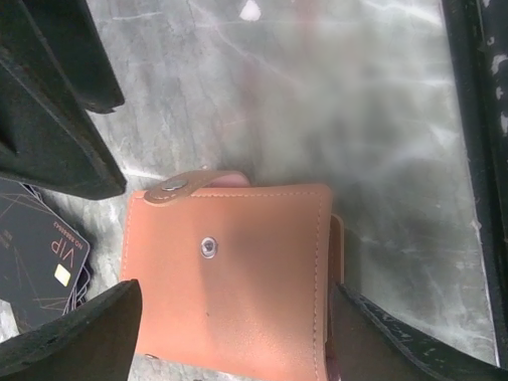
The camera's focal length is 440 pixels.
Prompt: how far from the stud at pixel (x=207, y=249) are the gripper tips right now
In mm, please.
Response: Around 36 millimeters.

